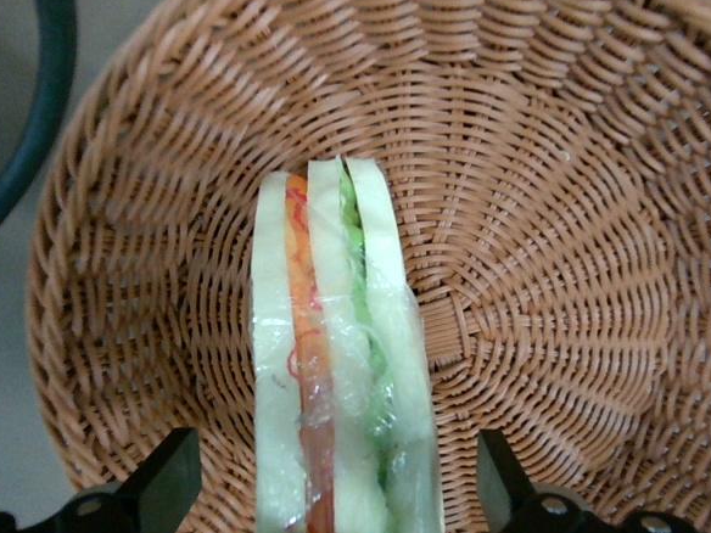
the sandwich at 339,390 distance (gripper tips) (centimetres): 4
